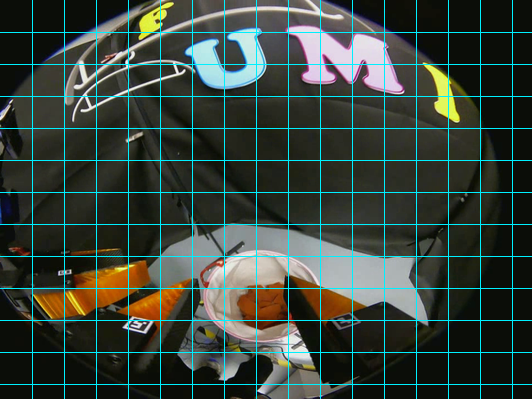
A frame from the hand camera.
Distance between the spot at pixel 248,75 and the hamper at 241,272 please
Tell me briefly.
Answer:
About 32.7 inches.
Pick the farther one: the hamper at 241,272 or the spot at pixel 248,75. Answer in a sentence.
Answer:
The more distant is the hamper at 241,272.
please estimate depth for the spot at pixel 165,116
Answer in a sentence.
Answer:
Its depth is about 26.6 inches.
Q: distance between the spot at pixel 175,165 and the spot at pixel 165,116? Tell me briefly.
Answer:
approx 13.3 inches
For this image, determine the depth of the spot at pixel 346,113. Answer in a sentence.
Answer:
It's about 18.5 inches away.
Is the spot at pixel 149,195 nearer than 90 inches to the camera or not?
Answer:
yes
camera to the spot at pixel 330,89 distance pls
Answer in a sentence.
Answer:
It's about 16.8 inches away.
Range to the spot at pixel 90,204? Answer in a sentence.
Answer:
I'd estimate 27.4 inches.
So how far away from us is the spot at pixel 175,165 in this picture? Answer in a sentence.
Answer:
The spot at pixel 175,165 sits about 35.5 inches away.
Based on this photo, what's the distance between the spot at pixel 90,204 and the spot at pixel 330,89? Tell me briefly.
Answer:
Around 55.2 inches, point to point.
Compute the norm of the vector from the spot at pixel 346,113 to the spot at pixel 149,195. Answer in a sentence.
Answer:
That's roughly 45.1 inches.
